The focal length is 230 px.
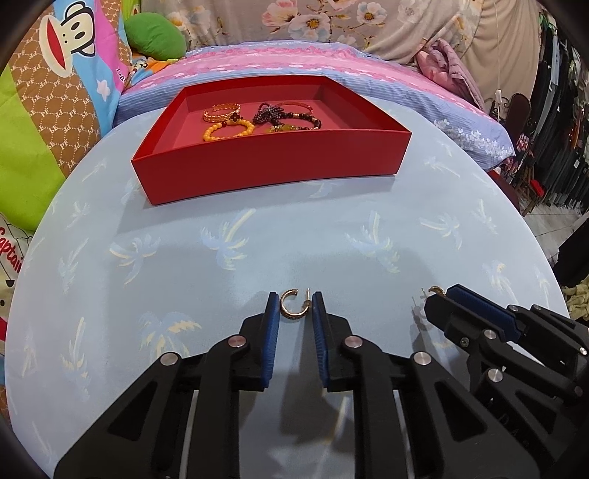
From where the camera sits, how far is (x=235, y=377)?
2.57 inches

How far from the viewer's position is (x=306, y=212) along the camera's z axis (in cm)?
17.4

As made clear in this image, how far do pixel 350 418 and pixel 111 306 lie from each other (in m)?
0.17

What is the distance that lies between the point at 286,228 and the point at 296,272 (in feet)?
0.12

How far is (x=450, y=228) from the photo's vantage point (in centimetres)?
17.2

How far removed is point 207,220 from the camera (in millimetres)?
164

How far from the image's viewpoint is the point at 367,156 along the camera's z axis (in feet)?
0.61

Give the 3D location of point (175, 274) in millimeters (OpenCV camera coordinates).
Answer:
(-79, 23, 135)

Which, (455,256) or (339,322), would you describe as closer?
(339,322)

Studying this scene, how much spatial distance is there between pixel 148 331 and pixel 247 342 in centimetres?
8.0

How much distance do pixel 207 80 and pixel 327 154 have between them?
0.40 meters

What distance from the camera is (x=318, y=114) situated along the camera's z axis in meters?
0.30

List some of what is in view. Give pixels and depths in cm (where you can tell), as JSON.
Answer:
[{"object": "gold hoop earring", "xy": [292, 305]}, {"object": "red tray", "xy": [272, 169], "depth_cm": 17.5}, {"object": "green cushion", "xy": [154, 35]}]

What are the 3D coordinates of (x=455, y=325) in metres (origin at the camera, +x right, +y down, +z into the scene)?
(0.080, 0.043, 0.086)

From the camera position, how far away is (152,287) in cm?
12.7

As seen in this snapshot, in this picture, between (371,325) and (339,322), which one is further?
(371,325)

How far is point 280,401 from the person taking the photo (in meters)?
0.09

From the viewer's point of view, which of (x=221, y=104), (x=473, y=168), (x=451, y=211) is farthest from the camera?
(x=221, y=104)
